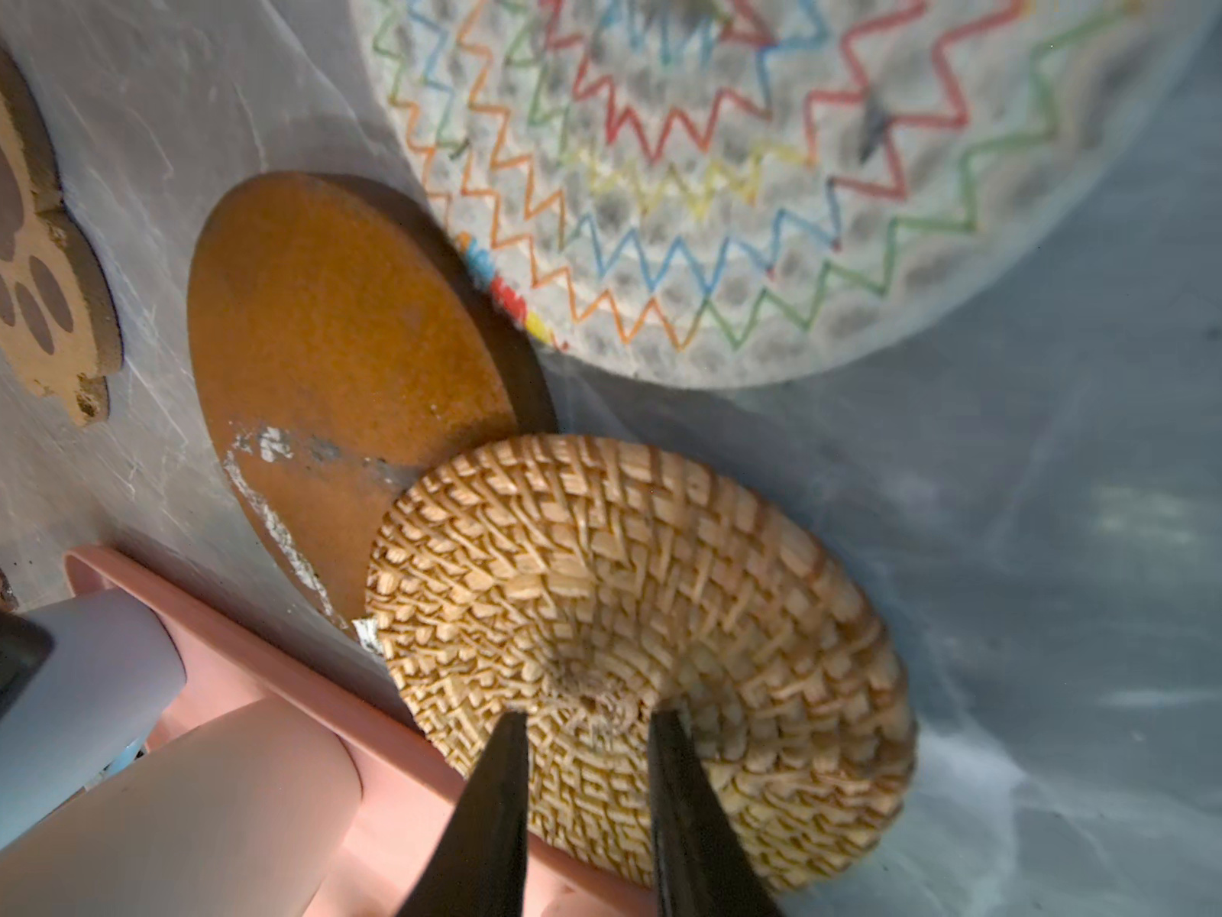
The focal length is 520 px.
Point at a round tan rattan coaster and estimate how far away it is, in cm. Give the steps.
Pixel: (591, 584)
Edge pixels: (420, 480), (873, 845)
Size in the image = √((873 - 420)² + (845 - 480)²) = 582 px
Physical size ≈ 10.1 cm
Depth = focal length × physical size / size in the image = 520 × 10.1 / 582 = 9.0 cm
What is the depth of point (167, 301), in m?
0.152
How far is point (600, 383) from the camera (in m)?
0.091
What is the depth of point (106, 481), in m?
0.231
